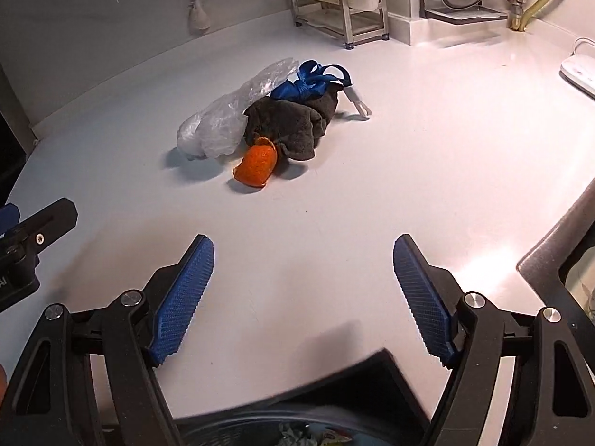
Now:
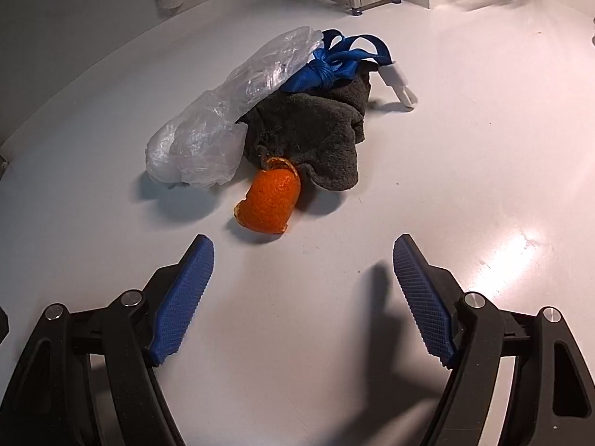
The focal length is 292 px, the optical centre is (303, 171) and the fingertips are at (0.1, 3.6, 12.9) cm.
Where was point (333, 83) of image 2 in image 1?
[308, 96]
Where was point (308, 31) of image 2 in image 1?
[291, 61]
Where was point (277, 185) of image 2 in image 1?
[262, 153]
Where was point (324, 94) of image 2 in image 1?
[300, 102]
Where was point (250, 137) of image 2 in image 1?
[249, 125]
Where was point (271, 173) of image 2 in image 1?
[258, 146]
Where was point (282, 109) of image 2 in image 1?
[270, 108]
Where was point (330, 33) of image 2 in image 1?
[310, 62]
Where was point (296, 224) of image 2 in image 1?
[272, 183]
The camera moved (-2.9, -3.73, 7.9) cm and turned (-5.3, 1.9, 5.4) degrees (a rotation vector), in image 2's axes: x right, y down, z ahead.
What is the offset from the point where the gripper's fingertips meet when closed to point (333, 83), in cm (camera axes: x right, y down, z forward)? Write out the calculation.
Match in image 1: (308, 96)
Lens distortion: small
With the camera's turn undone = (308, 96) rotated by (5.3, -1.9, -5.4) degrees = (290, 67)
Shift in x = 290 − 333 = -43 px
Pixels from centre = 290 − 303 = -13 px
Depth = (focal length × move right − pixels from centre × move ahead) / shift = (292 × (-2.9) − (-13) × 7.9) / (-43) = (-846.8 − (-102.7)) / (-43) = -744.1 / (-43) = 17.3 cm
Right of the camera ≈ 1.8 cm
Down from the camera ≈ -5.4 cm
From the fingertips = (right, down, depth) − fingertips = (1.8, -5.4, 17.3) − (0.1, 3.6, 12.9) = (1.7, -9.0, 4.4) cm
Between the fingers? no
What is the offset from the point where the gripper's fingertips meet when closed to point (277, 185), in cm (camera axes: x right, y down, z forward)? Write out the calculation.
Match in image 1: (262, 153)
Lens distortion: small
With the camera's turn undone = (262, 153) rotated by (5.3, -1.9, -5.4) degrees = (249, 130)
Shift in y = 130 − 185 = -55 px
Pixels from centre = 130 − 171 = -41 px
Depth = (focal length × move down − pixels from centre × move ahead) / shift = (292 × (-3.73) − (-41) × 7.9) / (-55) = (-1089.16 − (-323.9)) / (-55) = -765.26 / (-55) = 13.9 cm
Right of the camera = (x − centre x) × depth / focal length = (277 − 303) × 13.9 / 292 = -1.2 cm
Down from the camera = (y − centre y) × depth / focal length = (185 − 171) × 13.9 / 292 = 0.7 cm
From the fingertips = (right, down, depth) − fingertips = (-1.2, 0.7, 13.9) − (0.1, 3.6, 12.9) = (-1.3, -2.9, 1.0) cm
Between the fingers? no
